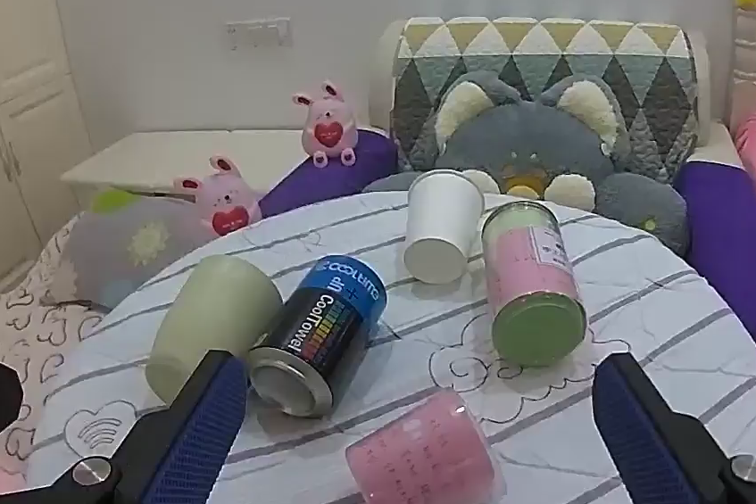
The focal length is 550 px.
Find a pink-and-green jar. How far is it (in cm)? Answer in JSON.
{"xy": [530, 285], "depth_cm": 35.0}
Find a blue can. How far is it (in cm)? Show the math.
Pixel: (325, 334)
Edges: (281, 309), (356, 359)
Apparent size = sqrt((356 - 281)**2 + (359 - 309)**2) = 90 px
Actual size ~ 5.9 cm
Depth = focal length * actual size / apparent size = 550 * 5.9 / 90 = 36.1 cm
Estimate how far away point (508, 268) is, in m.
0.38
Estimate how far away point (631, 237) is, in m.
0.50
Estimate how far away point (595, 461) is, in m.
0.29
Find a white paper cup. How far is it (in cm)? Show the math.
Pixel: (441, 227)
Edges: (438, 284), (449, 170)
Apparent size = sqrt((449 - 438)**2 + (284 - 170)**2) = 115 px
Actual size ~ 10.4 cm
Depth = focal length * actual size / apparent size = 550 * 10.4 / 115 = 49.7 cm
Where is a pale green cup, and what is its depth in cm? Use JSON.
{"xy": [209, 321], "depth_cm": 34.5}
